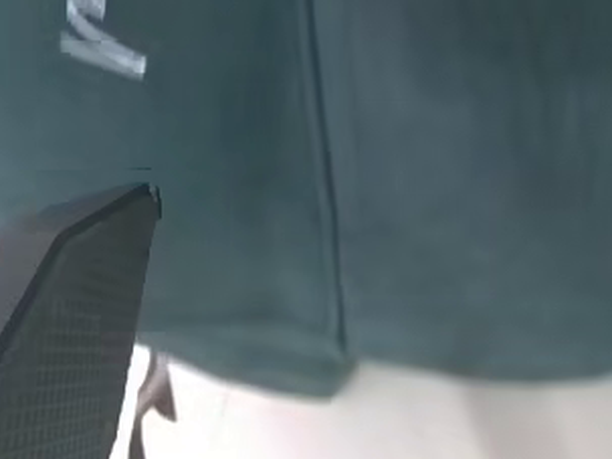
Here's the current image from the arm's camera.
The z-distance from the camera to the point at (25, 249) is 7.6 centimetres.
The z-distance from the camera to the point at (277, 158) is 14.7 centimetres.
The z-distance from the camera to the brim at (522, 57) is 9.5 centimetres.
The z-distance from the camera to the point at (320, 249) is 15.2 centimetres.
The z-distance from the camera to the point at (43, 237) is 7.7 centimetres.
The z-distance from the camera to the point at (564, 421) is 14.8 centimetres.
